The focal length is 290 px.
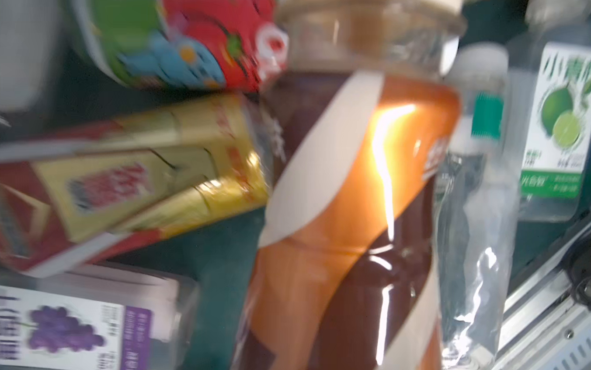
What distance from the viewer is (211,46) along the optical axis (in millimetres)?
164

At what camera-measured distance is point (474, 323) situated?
0.179 m

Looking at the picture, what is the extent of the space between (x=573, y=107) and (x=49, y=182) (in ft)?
1.068

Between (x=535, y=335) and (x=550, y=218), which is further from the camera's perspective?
(x=535, y=335)

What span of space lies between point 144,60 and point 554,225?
13.55 inches

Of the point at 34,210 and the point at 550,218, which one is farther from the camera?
the point at 550,218

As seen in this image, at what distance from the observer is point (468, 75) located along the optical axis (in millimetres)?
199

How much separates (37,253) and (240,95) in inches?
5.10

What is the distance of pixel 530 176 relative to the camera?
199 mm

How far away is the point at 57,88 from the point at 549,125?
13.10 inches

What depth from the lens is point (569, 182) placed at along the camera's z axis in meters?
0.202

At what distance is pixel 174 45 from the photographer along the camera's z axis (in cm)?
16.3

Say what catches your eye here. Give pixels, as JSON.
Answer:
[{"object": "brown-and-orange bottle", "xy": [349, 233]}]

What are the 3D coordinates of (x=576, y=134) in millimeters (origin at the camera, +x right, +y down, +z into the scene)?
(208, -35, 196)

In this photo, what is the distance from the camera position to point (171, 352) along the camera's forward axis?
0.199 meters

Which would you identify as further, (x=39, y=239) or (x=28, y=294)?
(x=28, y=294)

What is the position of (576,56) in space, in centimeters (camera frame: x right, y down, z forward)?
(19.4, -8.3, 18.7)

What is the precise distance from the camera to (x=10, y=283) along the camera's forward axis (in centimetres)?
18.9
